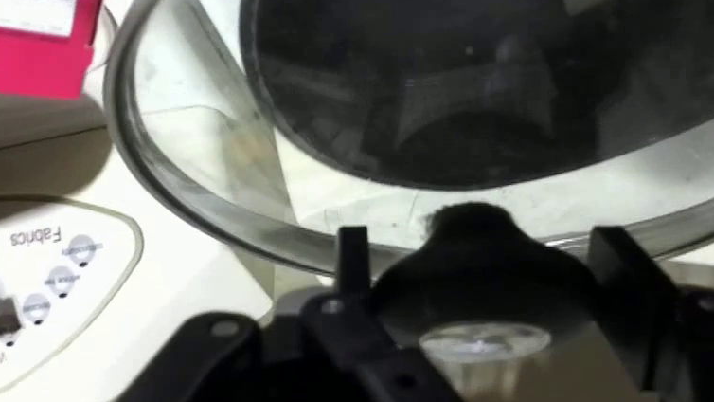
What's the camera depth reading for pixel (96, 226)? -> 43.2 centimetres
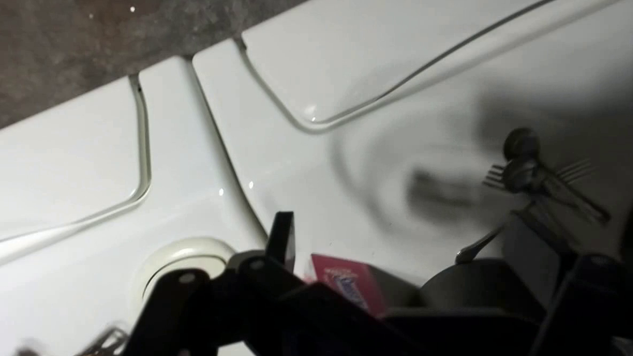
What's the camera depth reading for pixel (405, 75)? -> 39.9 centimetres
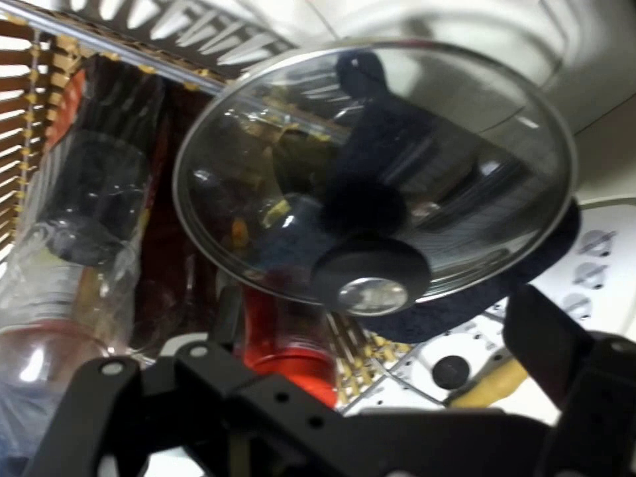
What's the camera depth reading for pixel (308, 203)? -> 24.1 centimetres
